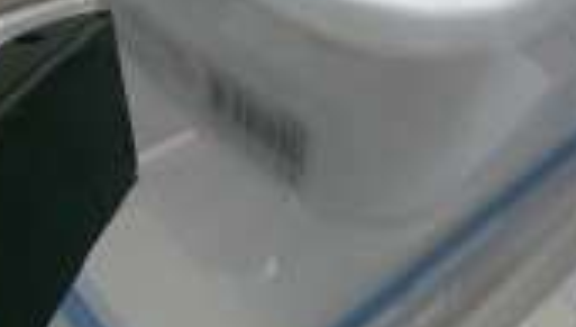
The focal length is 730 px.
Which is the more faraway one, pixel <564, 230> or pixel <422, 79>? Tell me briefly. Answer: It's pixel <564, 230>.
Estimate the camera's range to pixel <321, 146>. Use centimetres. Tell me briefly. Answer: Its depth is about 14.4 cm.
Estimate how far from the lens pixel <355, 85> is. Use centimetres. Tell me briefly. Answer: Its depth is about 12.9 cm.
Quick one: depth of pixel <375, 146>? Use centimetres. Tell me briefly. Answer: Close to 14.0 cm.
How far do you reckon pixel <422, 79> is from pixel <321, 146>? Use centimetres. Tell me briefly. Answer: My estimate is 2.7 cm.
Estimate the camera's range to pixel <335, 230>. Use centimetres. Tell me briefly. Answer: Somewhere near 16.0 cm.
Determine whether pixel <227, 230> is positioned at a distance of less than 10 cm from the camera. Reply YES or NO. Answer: NO
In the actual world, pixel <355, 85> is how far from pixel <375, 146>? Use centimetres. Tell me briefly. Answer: That's roughly 1.6 cm.
